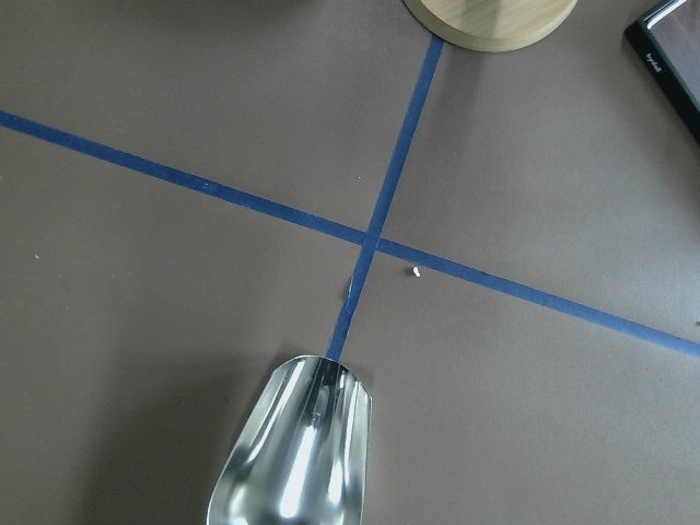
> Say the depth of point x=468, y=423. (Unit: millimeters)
366 millimeters
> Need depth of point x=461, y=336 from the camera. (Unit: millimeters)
367 millimeters
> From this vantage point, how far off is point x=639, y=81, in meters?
0.381 meters
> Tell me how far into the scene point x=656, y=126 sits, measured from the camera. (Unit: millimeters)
382 millimeters
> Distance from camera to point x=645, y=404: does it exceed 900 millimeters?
no
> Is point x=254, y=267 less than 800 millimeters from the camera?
yes
